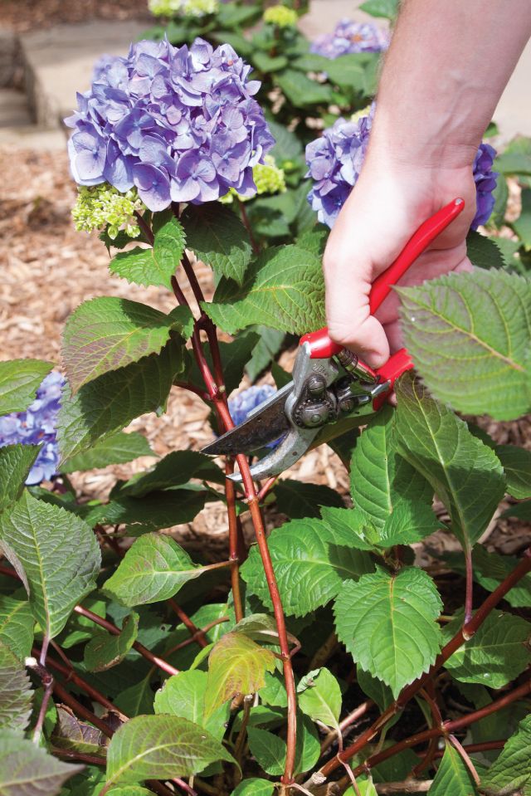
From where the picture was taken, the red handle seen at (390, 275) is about 74.8 centimetres away.
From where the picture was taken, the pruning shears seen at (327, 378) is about 73.6 centimetres away.
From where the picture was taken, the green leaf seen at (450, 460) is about 70.2 centimetres away.
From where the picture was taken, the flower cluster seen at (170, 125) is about 72.4 centimetres away.
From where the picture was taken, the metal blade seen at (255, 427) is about 75.6 centimetres away.
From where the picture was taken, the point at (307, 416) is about 74.1 centimetres away.
